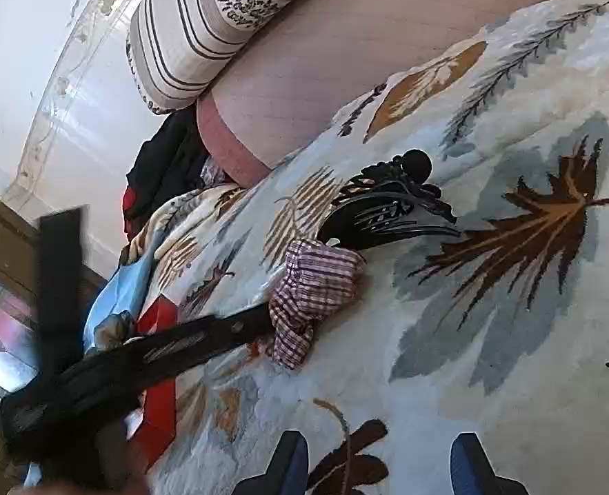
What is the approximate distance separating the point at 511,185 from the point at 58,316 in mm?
237

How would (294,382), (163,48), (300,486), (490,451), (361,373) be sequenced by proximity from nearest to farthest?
(300,486)
(490,451)
(361,373)
(294,382)
(163,48)

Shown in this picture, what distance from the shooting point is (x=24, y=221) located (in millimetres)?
1266

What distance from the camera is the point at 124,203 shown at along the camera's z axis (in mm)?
1126

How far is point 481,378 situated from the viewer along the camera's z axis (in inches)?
5.65

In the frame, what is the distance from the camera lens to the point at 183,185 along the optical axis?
33.49 inches

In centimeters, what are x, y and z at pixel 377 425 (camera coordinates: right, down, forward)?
(3.0, 7.5, 16.7)

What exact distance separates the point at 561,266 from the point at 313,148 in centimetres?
42.2

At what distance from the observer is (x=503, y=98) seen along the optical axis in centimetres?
27.2

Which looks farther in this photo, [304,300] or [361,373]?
[304,300]

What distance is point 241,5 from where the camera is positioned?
1.691 ft

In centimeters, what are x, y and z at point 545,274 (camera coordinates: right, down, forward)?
(9.8, 0.8, 15.4)

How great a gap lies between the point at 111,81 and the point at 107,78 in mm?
16

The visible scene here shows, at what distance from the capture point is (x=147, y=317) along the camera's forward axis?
0.540 metres

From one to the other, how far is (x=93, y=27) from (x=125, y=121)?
286 millimetres

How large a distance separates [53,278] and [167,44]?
562 mm

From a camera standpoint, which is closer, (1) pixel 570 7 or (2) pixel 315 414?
(2) pixel 315 414

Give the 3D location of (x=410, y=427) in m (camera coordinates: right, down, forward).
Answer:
(0.041, 0.071, 0.152)

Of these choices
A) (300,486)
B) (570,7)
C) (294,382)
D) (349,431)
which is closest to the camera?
(300,486)

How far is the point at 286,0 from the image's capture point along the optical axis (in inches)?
20.47

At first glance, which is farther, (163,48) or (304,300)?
(163,48)

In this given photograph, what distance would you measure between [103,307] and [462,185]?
2.803 ft

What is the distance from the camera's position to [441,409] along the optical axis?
0.148 meters
